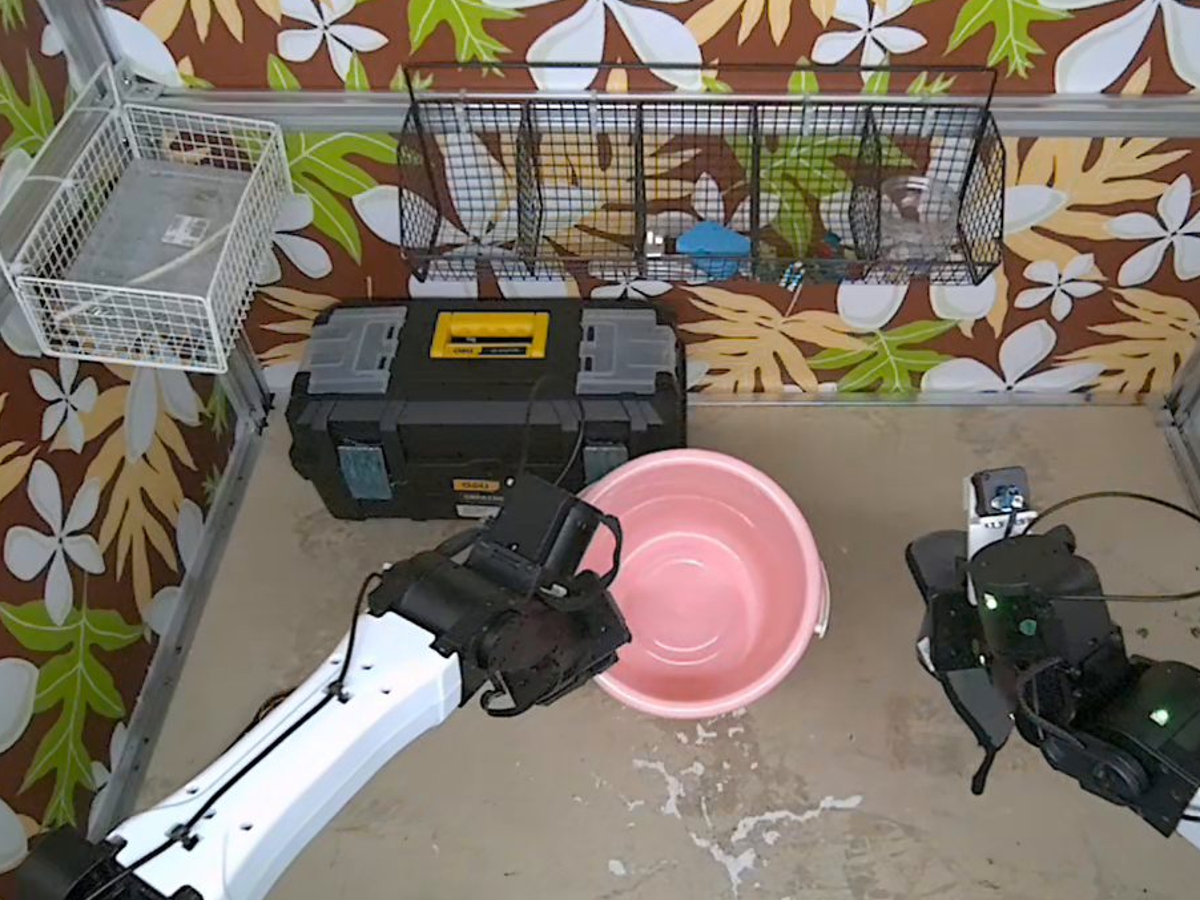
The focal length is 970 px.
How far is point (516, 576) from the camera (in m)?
0.618
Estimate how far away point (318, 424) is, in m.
0.982
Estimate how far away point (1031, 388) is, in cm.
127.5
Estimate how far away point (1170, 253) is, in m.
1.105
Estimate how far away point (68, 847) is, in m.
0.427
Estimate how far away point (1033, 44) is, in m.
0.917
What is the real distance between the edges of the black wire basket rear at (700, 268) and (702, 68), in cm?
19.2
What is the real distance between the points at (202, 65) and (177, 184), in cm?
11.4
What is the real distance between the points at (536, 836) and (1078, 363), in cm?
86.7
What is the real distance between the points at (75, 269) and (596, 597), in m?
0.544
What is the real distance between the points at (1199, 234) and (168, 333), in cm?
105.5
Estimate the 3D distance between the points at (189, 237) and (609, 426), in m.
0.419
